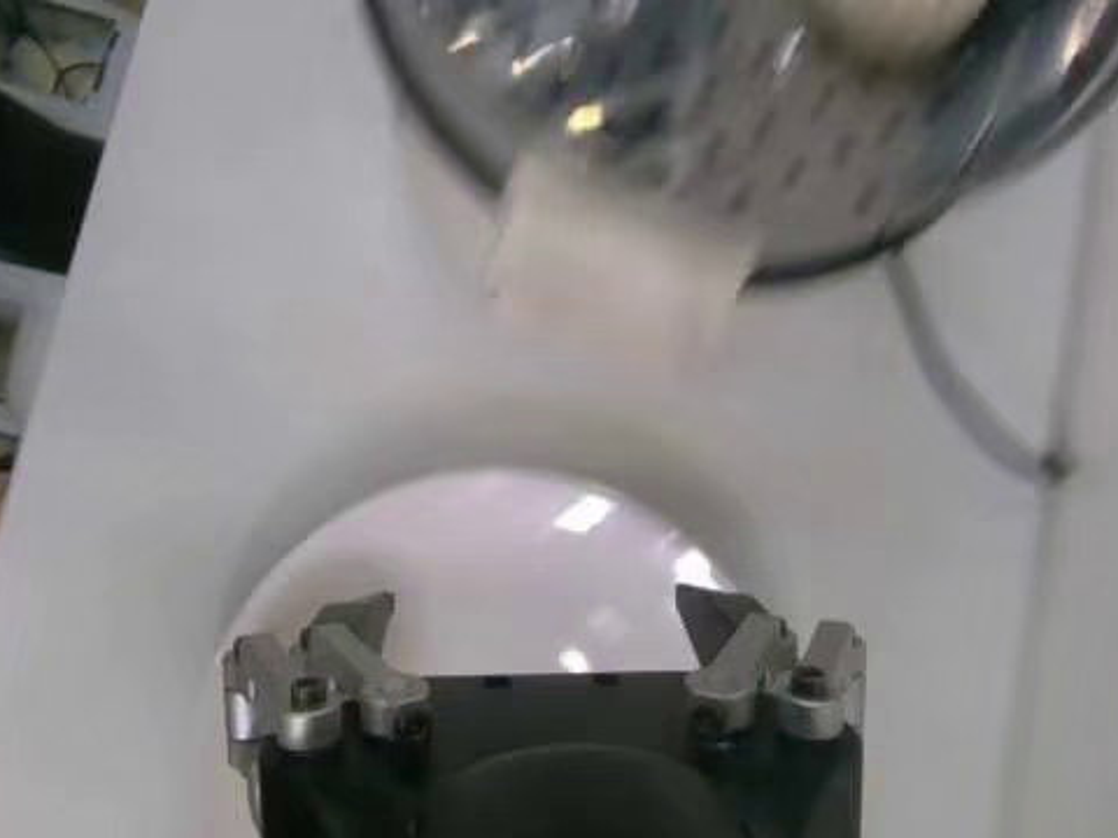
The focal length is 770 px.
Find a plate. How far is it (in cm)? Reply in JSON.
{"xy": [469, 559], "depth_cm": 42.4}
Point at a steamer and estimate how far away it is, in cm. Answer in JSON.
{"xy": [702, 138], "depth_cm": 31.1}
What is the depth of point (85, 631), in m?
0.412
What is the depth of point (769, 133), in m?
0.314
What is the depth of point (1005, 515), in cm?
46.9
